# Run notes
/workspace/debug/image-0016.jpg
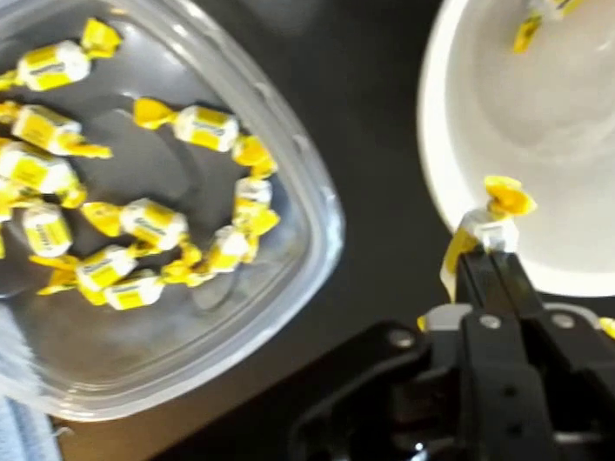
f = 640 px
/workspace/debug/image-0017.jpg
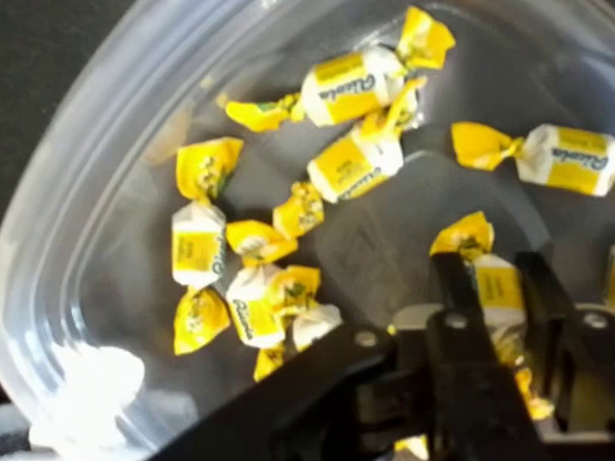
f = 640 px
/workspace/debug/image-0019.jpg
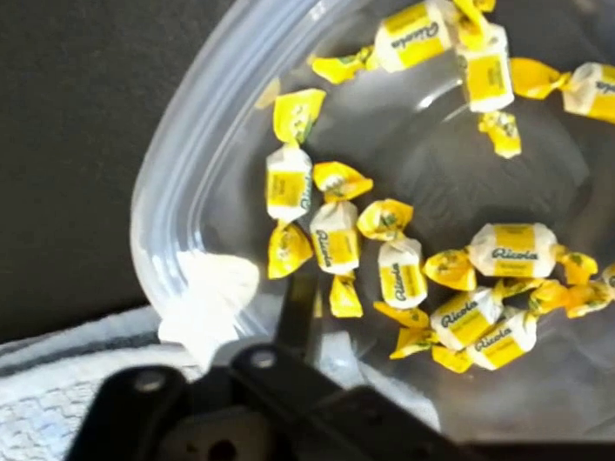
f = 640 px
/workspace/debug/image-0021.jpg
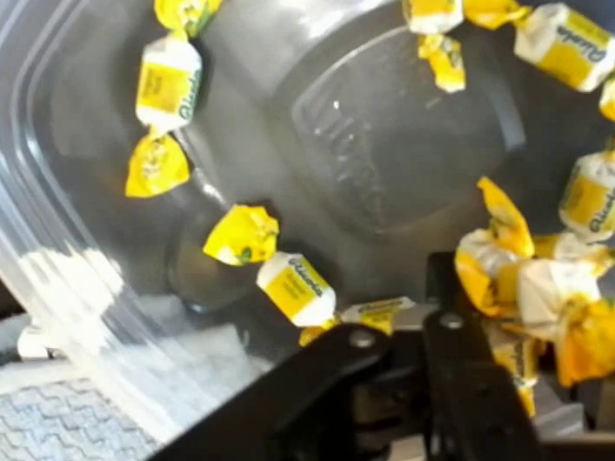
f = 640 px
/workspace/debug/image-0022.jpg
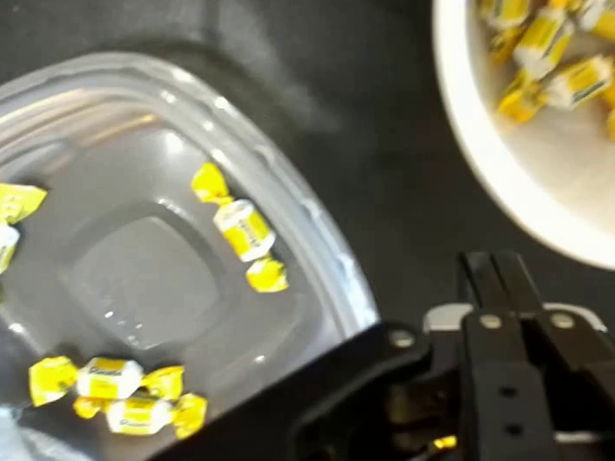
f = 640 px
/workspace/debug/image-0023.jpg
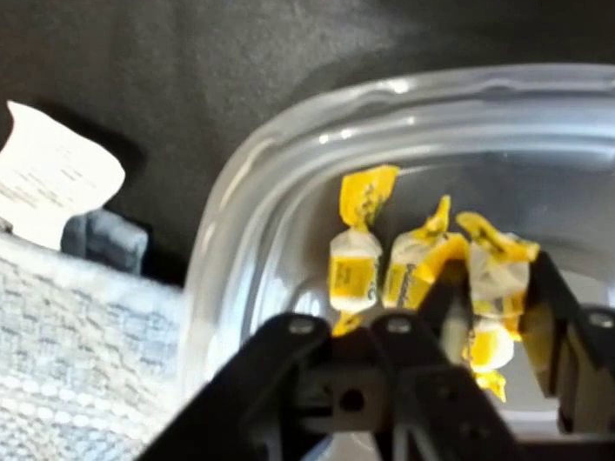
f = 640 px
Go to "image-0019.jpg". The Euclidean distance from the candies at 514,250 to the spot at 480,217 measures 19 mm.
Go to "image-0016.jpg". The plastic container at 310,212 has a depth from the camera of 305 mm.
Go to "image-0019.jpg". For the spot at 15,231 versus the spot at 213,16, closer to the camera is the spot at 213,16.
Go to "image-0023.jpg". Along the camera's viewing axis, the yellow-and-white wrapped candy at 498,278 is 152 mm out.
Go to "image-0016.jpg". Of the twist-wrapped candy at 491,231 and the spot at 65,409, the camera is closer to the twist-wrapped candy at 491,231.
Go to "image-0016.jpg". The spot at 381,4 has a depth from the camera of 271 mm.
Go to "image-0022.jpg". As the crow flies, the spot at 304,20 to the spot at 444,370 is 172 mm.
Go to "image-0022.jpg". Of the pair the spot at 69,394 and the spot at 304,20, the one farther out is the spot at 69,394.
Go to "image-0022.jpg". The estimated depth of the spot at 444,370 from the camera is 119 mm.
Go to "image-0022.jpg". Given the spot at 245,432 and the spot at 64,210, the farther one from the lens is the spot at 64,210.
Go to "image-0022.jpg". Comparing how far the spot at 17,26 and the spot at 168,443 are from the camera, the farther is the spot at 168,443.
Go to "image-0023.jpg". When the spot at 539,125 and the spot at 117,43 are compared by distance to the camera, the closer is the spot at 539,125.
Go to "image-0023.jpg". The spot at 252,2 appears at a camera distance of 170 mm.
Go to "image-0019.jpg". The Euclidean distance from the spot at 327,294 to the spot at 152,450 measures 138 mm.
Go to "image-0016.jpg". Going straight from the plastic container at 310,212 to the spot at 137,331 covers 112 mm.
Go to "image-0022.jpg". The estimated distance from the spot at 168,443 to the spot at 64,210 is 119 mm.
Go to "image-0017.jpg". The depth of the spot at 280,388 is 106 mm.
